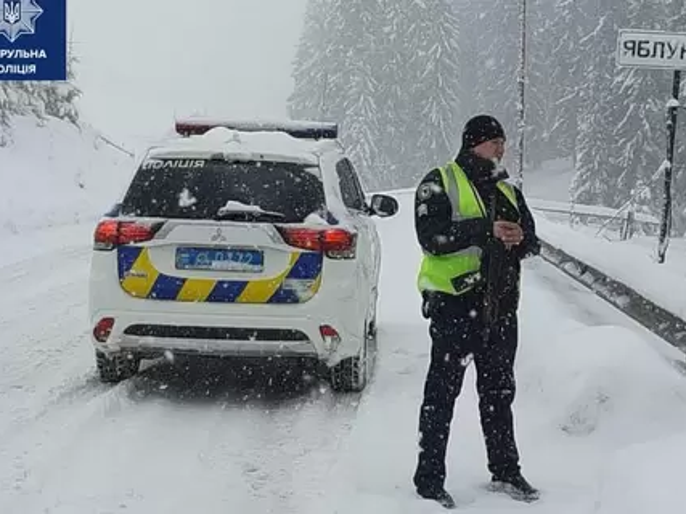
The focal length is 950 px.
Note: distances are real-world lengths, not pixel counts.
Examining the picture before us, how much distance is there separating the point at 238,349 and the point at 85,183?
1895cm

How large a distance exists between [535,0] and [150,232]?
72.9 m

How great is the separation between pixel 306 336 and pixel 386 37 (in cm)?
5944

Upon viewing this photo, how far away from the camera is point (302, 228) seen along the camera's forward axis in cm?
636

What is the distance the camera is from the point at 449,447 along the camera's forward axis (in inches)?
223

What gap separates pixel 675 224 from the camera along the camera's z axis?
161 feet

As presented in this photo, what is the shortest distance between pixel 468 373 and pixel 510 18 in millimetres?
69823

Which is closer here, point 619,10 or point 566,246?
point 566,246

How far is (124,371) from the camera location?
710 centimetres

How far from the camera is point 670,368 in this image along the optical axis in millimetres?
6258

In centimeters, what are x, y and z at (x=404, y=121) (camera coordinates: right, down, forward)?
(414, -920, 6407)

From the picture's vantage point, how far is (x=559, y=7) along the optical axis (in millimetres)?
71004

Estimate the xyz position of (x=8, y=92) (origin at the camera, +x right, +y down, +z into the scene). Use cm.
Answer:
(-846, -417, 2436)

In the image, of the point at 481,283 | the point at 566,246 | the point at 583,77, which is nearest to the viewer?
the point at 481,283

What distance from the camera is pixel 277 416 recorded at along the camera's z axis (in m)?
6.38

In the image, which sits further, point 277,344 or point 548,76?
point 548,76

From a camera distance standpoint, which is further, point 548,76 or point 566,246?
point 548,76

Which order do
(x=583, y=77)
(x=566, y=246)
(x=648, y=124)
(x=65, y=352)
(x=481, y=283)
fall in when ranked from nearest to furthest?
(x=481, y=283)
(x=65, y=352)
(x=566, y=246)
(x=648, y=124)
(x=583, y=77)

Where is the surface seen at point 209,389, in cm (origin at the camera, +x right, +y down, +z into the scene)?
(-99, 99, 709)

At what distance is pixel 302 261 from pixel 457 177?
1.86 metres

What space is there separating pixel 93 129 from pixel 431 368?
28.2 metres

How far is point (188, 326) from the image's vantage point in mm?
6361

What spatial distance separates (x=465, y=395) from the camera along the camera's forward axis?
6.81 meters
